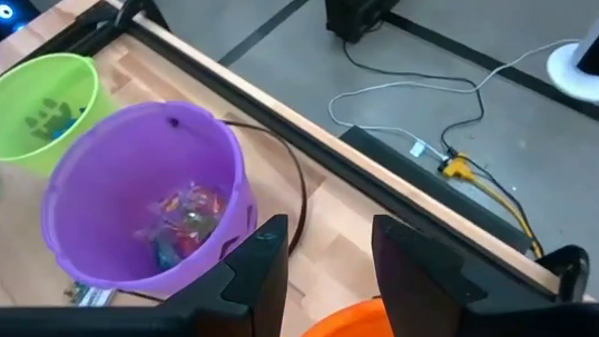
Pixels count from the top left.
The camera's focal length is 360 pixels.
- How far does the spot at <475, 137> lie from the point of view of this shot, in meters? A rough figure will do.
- About 1.38 meters.
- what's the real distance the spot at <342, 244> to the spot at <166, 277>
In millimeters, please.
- About 192 millimeters.
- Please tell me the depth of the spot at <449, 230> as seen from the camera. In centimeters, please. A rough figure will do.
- About 37 centimeters.
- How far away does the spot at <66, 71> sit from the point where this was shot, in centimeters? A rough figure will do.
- About 45 centimeters.
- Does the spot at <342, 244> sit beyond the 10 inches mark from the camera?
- Yes.
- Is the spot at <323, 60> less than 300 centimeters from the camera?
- Yes.
